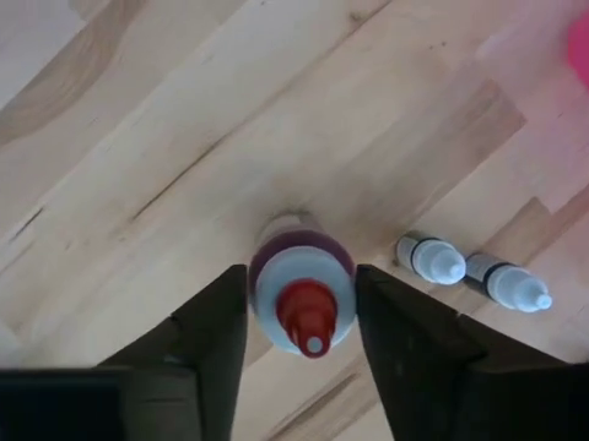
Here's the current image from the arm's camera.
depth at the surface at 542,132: 8 in
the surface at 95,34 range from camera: 7 in
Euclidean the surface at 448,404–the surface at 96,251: 7 in
